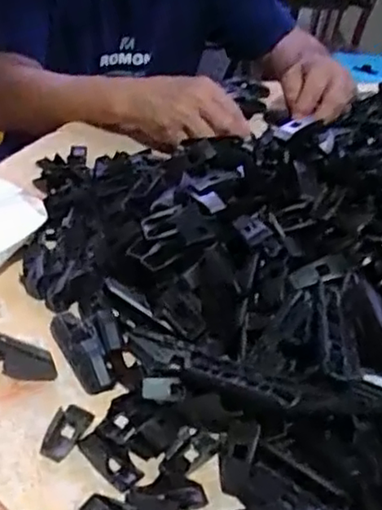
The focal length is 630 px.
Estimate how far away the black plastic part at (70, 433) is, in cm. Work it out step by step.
Endpoints: (82, 408), (46, 457)
True size ≈ 3.7 cm
Apparent size = √((82 - 46)² + (457 - 408)²) = 61 px
Distance = focal length · true size / apparent size = 630 · 3.7 / 61 = 38.2 cm
